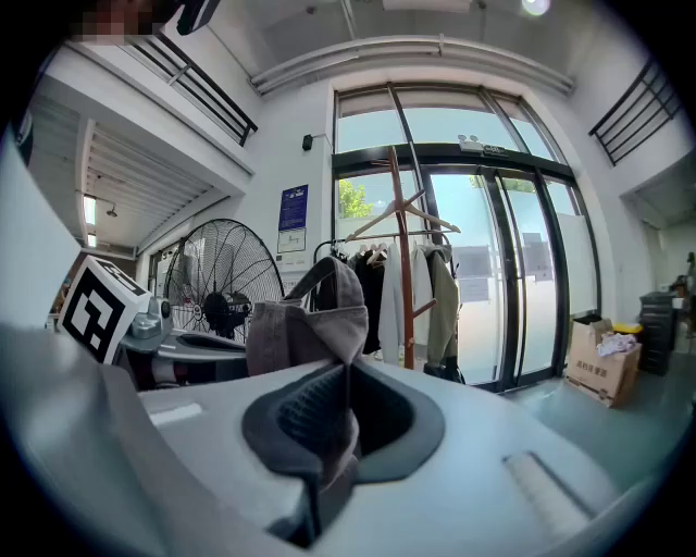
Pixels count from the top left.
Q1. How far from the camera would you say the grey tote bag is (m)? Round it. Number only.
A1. 0.1

